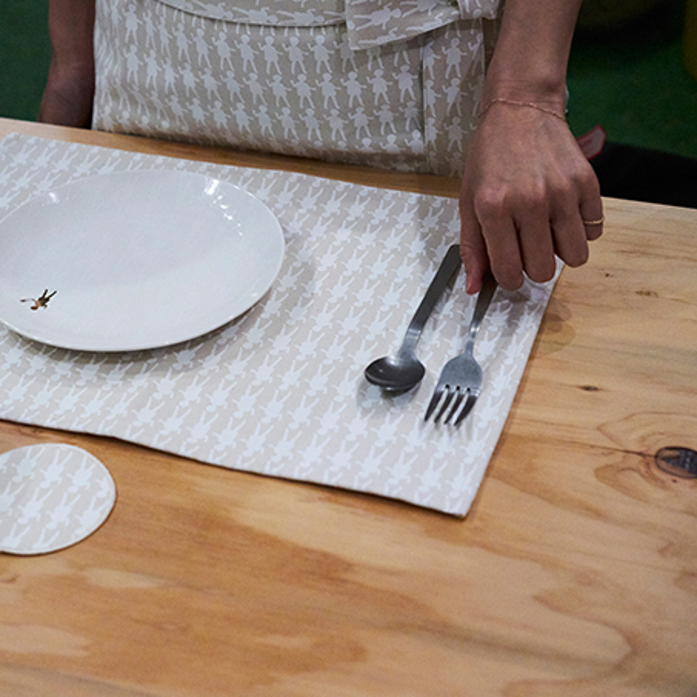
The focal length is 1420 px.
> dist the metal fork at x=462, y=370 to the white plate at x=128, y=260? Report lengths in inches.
10.2 in
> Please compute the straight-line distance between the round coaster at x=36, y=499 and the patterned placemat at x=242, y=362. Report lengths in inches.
6.7 in
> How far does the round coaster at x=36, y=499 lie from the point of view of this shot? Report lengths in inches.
33.6 in
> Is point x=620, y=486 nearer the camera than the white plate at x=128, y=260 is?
yes
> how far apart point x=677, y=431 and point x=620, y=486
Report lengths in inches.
2.4 in
